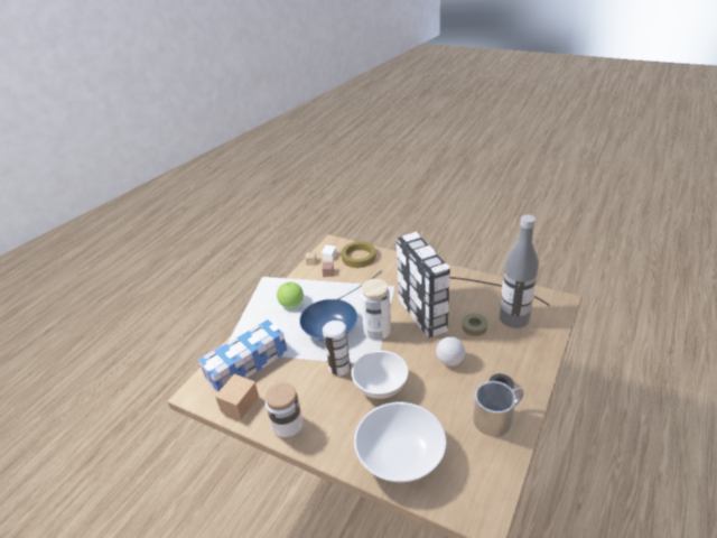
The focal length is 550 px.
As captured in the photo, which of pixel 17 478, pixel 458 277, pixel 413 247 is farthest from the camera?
pixel 17 478

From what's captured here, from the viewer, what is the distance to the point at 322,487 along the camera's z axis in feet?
5.757

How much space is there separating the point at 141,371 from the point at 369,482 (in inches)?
57.44

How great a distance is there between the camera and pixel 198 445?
1913 millimetres

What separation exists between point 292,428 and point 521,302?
612mm

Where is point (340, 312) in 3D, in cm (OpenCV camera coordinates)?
(-4.9, 11.4, 143.8)

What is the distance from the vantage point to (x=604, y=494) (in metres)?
1.668

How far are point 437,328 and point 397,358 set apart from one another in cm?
15.5

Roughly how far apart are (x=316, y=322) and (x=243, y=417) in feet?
1.060

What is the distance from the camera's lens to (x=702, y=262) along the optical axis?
2503 mm

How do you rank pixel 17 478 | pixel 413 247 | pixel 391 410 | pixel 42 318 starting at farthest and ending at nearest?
pixel 42 318, pixel 17 478, pixel 413 247, pixel 391 410

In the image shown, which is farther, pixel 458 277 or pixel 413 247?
pixel 458 277

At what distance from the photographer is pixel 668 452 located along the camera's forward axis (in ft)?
5.792

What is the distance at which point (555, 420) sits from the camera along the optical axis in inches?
74.39

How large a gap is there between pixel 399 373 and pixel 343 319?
0.243 meters

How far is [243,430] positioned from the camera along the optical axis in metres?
1.180

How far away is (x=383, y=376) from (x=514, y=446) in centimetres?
32.5

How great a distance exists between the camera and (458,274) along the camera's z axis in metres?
1.554

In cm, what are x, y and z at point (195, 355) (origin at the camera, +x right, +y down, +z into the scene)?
(-67.6, 36.0, 226.1)

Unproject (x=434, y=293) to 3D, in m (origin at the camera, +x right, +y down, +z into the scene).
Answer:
(0.177, 0.056, 1.277)

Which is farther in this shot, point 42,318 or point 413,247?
point 42,318

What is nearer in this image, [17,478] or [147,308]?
[17,478]

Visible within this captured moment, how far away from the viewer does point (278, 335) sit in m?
1.309
